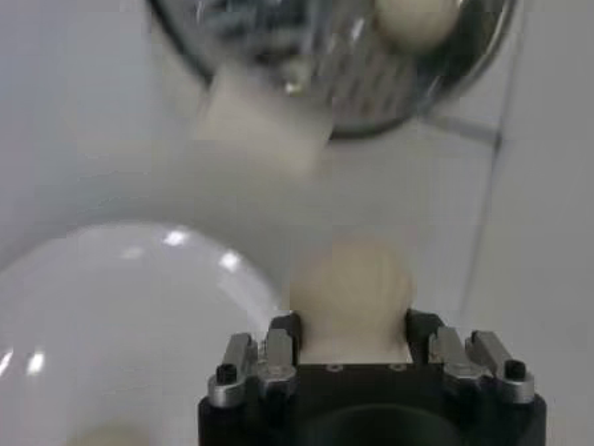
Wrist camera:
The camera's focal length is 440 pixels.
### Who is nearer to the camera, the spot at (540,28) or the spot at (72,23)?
spot at (72,23)

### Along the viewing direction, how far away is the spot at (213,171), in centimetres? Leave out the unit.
48.3

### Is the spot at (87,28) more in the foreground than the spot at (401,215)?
Yes

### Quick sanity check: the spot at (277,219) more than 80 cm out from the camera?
No

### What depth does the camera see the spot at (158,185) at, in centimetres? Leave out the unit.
46.6

